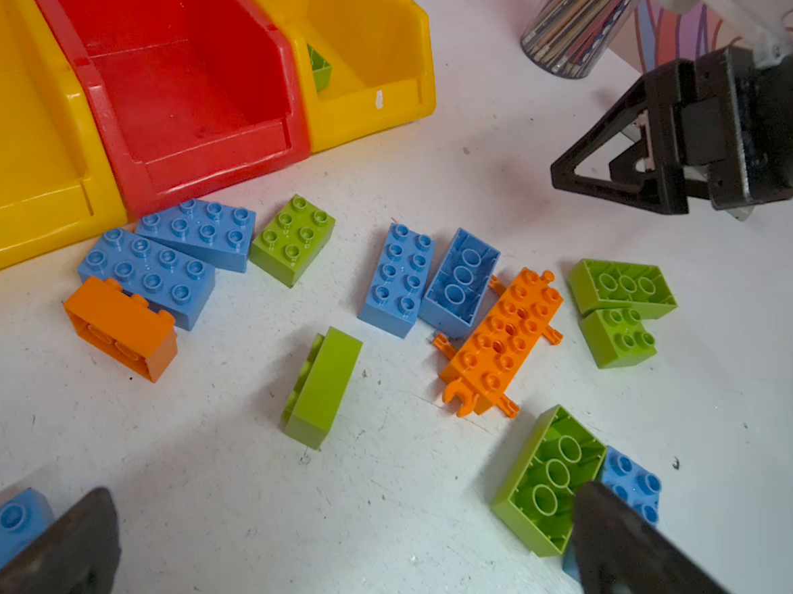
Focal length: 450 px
After a vertical cut through the gripper's center, which piece, right or left, should I keep to hold on to the lime green brick @ (561, 460)?
Answer:
right
If the orange lego @ (115, 322) started tipping sideways toward the lime green brick @ (561, 460), which side of the orange lego @ (115, 322), right or left as the camera sees it, would need a brace?
Answer:
right
Does the red container @ (178, 55) fall inside the left half of the frame?
Answer:
yes
If the wrist camera were remounted upside down, on which side of the gripper would the orange lego @ (115, 322) show up in its photos, left or right?
Answer:
right
